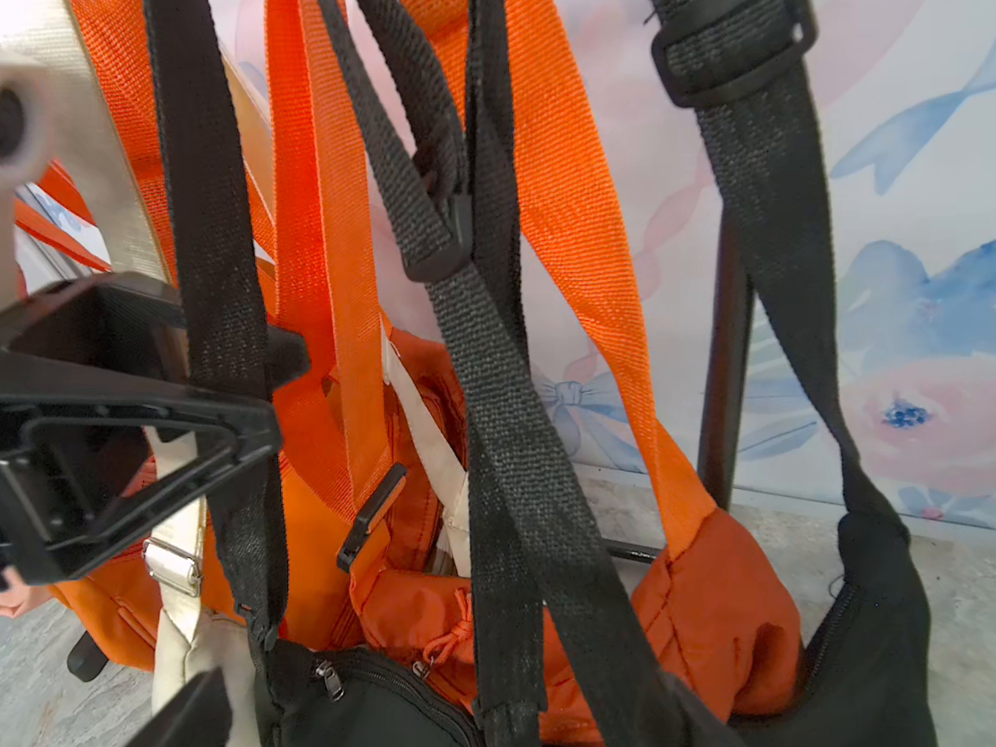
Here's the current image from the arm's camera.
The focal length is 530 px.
Under 0.1 m from my fingertips to the zipper at (352,663)? Yes or no?

no

